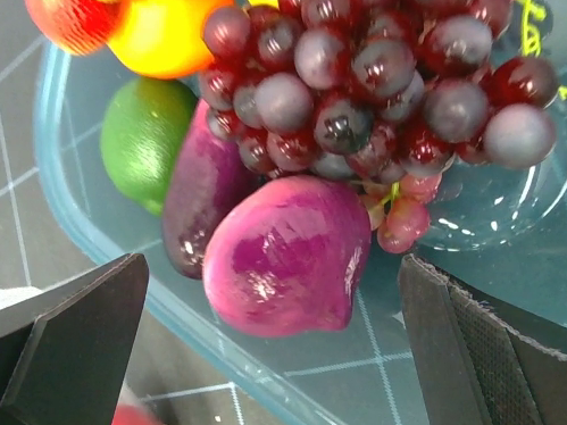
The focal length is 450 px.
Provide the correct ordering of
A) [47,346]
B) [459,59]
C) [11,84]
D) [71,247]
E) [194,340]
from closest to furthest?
[47,346], [459,59], [194,340], [71,247], [11,84]

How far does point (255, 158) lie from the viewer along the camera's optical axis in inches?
7.59

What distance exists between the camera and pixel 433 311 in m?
0.120

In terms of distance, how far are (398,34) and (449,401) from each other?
0.112 metres

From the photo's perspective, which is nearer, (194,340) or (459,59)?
(459,59)

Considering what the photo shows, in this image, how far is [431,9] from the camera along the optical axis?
5.66 inches

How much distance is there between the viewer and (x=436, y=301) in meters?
0.117

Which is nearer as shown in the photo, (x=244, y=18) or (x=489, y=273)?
(x=244, y=18)

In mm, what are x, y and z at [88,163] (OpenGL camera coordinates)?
(-160, 40, -362)

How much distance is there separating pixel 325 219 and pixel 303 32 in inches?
2.73

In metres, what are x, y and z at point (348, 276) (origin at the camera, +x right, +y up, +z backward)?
(0.026, -0.025, -0.176)

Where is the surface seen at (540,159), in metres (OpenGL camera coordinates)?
(0.079, 0.016, -0.137)

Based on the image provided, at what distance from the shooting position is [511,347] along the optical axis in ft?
0.262

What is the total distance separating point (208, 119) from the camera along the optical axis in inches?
7.77

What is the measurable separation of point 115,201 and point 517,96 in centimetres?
29.1

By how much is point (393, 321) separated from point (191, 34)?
0.599 ft

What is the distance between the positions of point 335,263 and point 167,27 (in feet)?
0.476

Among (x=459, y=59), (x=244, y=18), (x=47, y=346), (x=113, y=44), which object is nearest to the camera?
(x=47, y=346)

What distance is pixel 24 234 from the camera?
410 mm

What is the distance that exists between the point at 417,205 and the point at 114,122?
0.580ft

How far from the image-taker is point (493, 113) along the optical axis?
0.142 metres

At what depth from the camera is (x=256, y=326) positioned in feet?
0.592
